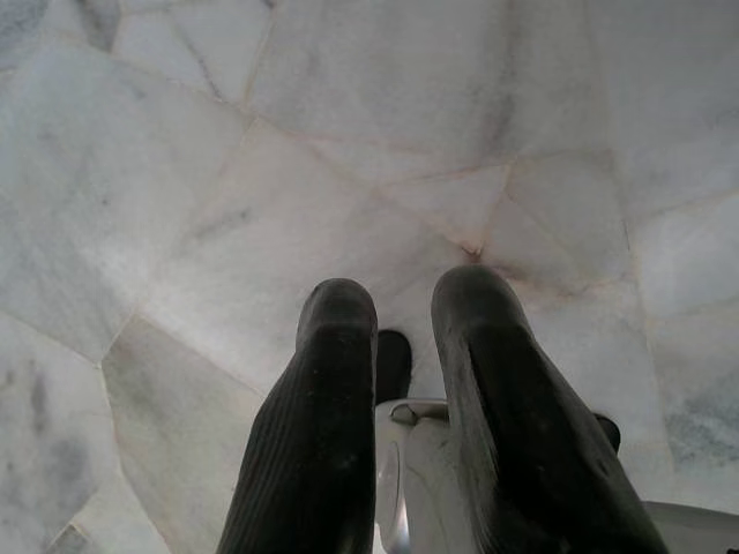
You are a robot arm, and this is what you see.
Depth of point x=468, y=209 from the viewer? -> About 65.6 cm from the camera.
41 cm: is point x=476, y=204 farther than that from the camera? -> yes
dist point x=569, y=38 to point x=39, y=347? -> approx 87.5 cm
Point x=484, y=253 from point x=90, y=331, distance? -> About 56.6 cm.
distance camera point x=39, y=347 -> Its depth is about 65.7 cm.
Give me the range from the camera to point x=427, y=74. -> I'd say 66.0 cm.
